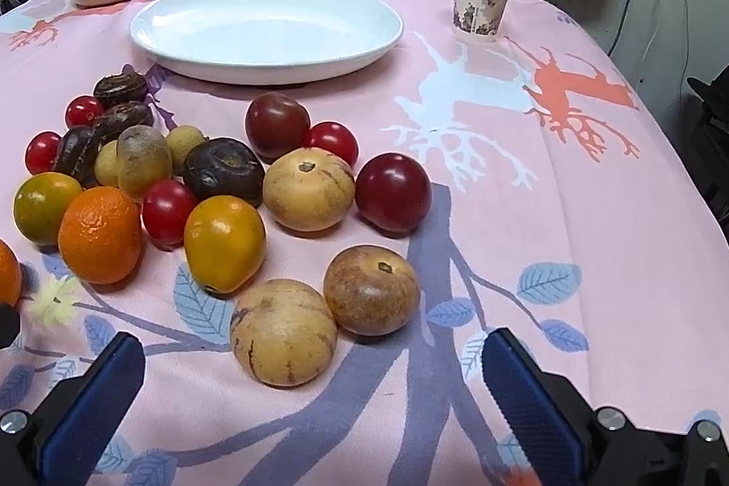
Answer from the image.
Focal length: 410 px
Q1. Which half of the frame is the better place to drop a tool that must not touch the orange at (100, 232), right or left?
(a) right (b) left
A1. (a)

Q2. Exchanging the brown fruit at (369, 286) with the orange at (100, 232), does the brown fruit at (369, 286) travel toward the image's right or left side?
(a) left (b) right
A2. (a)

